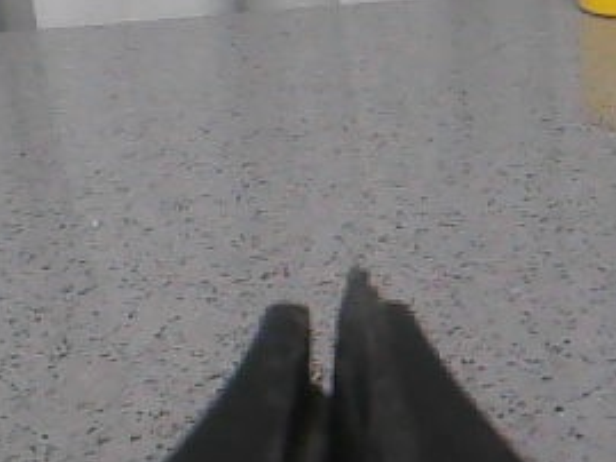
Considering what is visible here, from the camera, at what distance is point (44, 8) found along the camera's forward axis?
0.714m

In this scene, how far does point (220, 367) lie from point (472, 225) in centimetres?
11.3

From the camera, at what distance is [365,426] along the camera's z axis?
97 mm

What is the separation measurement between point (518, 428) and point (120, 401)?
106mm

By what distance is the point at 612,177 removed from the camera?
0.411m

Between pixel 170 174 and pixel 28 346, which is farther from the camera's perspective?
pixel 170 174

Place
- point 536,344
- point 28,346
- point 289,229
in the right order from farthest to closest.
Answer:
1. point 289,229
2. point 28,346
3. point 536,344

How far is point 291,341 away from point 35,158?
408 millimetres

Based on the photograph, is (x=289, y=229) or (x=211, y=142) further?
(x=211, y=142)

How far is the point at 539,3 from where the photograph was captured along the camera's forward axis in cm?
66.3

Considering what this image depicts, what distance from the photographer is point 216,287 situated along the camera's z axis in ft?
1.195

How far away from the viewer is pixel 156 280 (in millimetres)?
374

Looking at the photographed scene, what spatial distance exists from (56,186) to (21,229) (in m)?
0.043

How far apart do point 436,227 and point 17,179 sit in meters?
0.190

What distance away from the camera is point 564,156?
0.434 m

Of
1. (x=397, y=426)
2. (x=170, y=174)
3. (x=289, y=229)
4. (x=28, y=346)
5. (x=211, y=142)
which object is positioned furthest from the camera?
(x=211, y=142)

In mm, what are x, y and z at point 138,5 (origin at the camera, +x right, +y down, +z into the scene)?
(-109, -144, 714)

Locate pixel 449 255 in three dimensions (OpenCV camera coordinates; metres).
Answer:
(0.046, 0.008, 0.367)

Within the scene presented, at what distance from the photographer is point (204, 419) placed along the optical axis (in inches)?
3.75

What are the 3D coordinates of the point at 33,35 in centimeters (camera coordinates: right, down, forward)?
(-17.5, -12.5, 71.5)

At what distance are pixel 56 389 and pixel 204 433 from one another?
23.6 centimetres

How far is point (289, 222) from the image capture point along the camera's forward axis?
405 millimetres
